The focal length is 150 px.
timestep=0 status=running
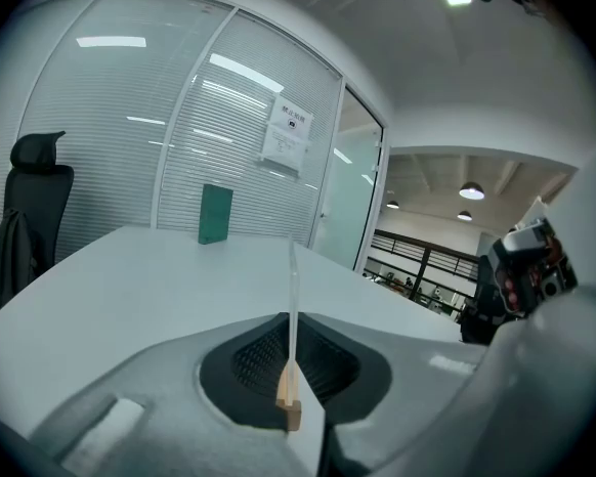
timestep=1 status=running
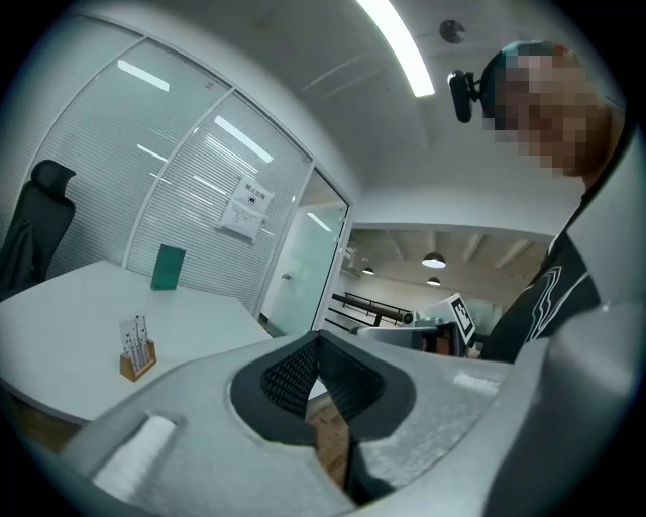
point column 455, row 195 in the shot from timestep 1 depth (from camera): 61.4 in.
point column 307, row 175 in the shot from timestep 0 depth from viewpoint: 44.6 in.
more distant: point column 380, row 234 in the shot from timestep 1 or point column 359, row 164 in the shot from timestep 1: Point column 380, row 234 in the shot from timestep 1.
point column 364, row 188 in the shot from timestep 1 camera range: 98.5 in.
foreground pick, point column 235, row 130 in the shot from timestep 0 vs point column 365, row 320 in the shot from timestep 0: Point column 365, row 320 in the shot from timestep 0.
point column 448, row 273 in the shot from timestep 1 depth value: 194.9 in.
